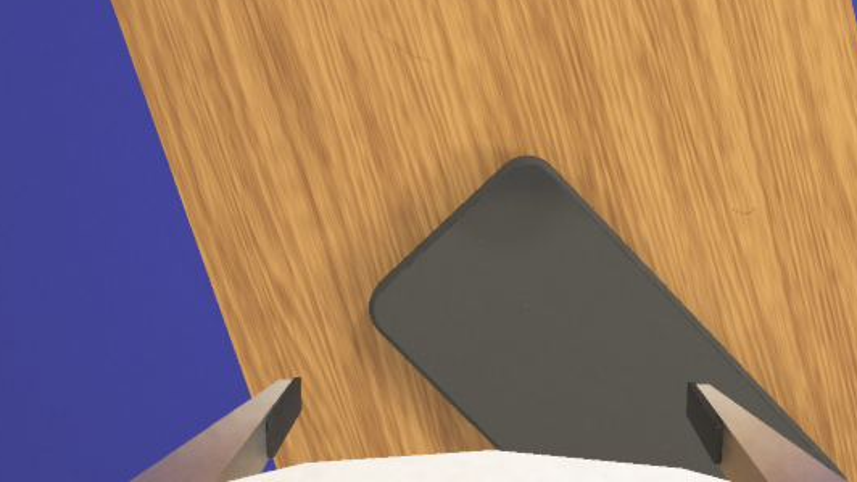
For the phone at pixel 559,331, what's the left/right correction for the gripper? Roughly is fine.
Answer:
right by 2 cm
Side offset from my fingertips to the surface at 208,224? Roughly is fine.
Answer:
left by 9 cm
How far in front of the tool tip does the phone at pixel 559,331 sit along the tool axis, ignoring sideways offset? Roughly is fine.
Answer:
around 9 cm
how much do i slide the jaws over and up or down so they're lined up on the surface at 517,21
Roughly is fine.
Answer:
right by 1 cm, up by 7 cm
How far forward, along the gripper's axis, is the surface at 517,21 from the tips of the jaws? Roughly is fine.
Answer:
around 10 cm
